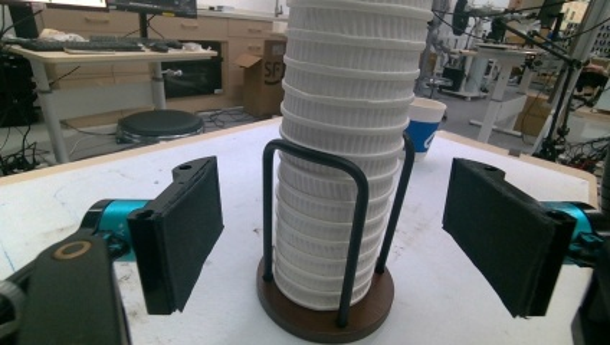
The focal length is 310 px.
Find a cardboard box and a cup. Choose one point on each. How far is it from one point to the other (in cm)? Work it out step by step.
Cardboard box: pixel (263, 66), depth ≈ 258.1 cm
Cup: pixel (426, 109), depth ≈ 46.2 cm
Difference in the image plane ≈ 92.8 cm
Depth difference = 258.1 − 46.2 = 211.9 cm
Straight-line distance = √(difference in the image plane² + depth difference²) = √(92.8² + 211.9²) = 231.3 cm
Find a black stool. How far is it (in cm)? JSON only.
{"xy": [148, 127], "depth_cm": 115.9}
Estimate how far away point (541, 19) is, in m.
2.792
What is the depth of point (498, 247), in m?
0.072
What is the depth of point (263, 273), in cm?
23.4
